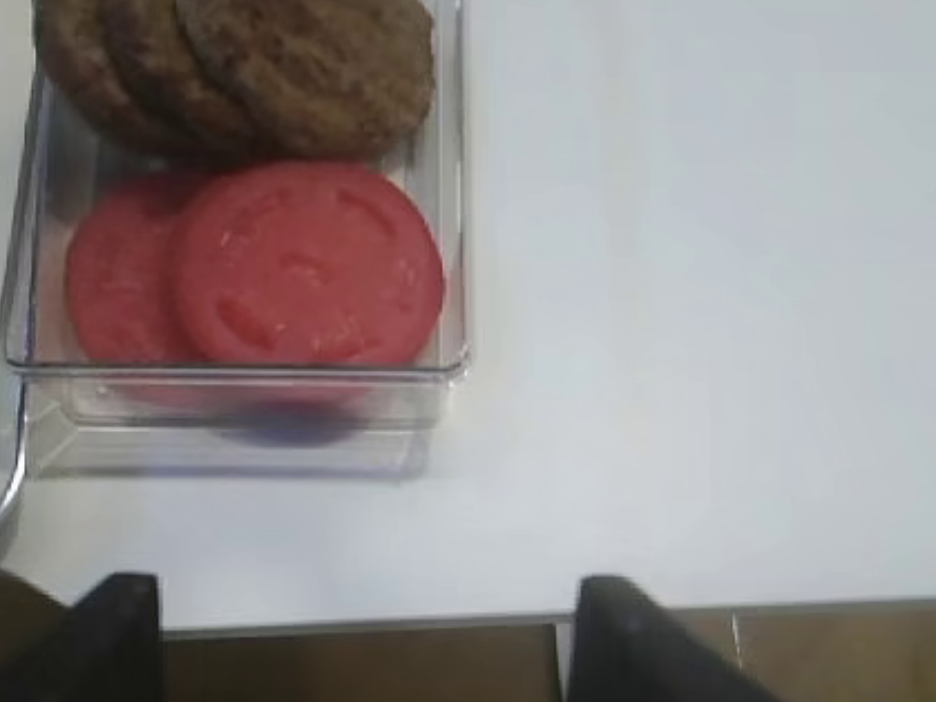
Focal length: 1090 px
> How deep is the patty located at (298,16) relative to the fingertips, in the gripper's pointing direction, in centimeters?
About 27.1cm
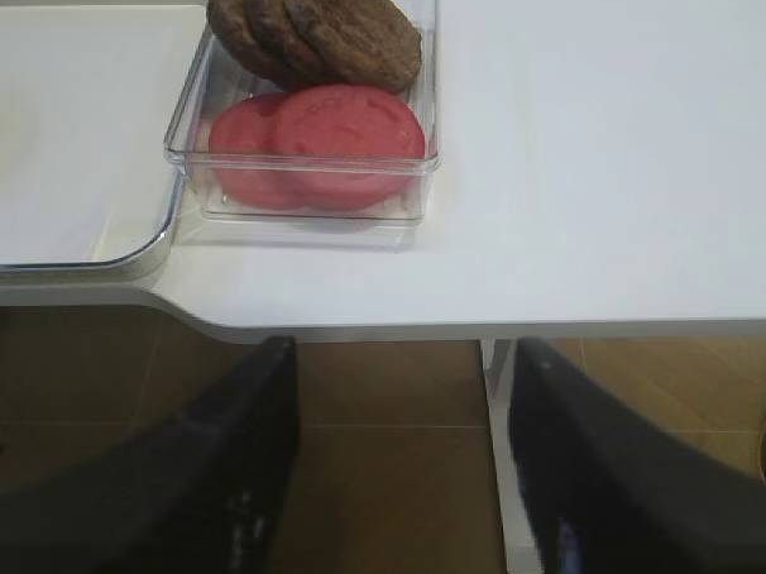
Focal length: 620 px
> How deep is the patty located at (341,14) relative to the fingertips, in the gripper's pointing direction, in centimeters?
About 29.2cm
